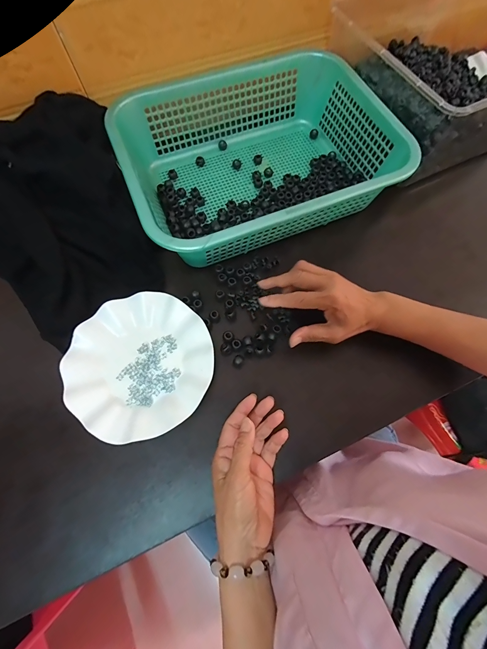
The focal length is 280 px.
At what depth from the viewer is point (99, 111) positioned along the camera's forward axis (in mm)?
409

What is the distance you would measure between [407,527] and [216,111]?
1.934 ft

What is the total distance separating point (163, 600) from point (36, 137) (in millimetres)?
1186

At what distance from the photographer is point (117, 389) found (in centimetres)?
35.8

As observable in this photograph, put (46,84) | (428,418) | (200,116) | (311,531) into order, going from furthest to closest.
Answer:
1. (428,418)
2. (200,116)
3. (46,84)
4. (311,531)

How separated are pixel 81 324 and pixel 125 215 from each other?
6.21 inches

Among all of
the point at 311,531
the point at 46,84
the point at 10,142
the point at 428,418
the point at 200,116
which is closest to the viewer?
the point at 311,531

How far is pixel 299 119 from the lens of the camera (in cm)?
52.3

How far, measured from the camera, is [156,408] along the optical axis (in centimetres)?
34.9

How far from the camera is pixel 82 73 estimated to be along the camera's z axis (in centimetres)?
39.8

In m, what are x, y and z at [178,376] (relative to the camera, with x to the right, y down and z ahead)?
(-0.085, 0.068, 0.368)

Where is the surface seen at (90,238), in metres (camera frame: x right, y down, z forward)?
(-0.197, -0.111, 0.359)

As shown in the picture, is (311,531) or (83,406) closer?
(311,531)

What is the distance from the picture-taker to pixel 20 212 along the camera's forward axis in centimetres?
31.7

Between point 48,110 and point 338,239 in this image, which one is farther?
point 338,239

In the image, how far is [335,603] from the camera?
187 millimetres

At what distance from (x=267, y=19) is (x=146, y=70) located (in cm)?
21.0

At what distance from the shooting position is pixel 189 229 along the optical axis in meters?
0.421

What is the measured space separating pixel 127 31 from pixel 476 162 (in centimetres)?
62.8

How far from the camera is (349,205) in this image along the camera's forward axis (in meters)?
0.421

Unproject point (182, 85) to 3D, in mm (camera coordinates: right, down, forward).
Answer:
(-93, -366, 427)

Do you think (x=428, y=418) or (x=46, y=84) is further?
(x=428, y=418)

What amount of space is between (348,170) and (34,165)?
455 mm
